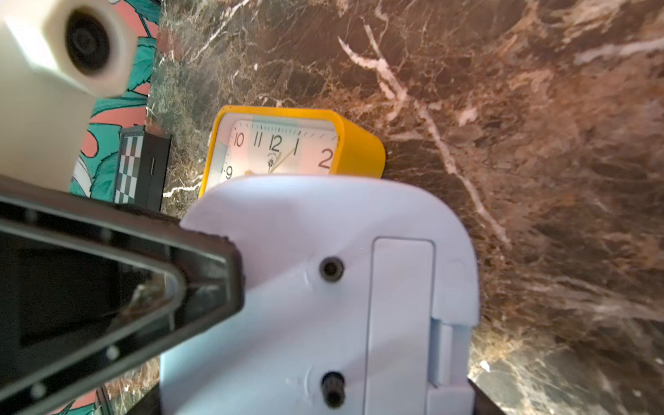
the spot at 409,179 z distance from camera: 16.2 centimeters
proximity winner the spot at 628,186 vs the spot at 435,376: The spot at 435,376
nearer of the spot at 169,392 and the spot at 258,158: The spot at 169,392
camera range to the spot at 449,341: 7.0 centimeters
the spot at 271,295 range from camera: 6.9 centimeters
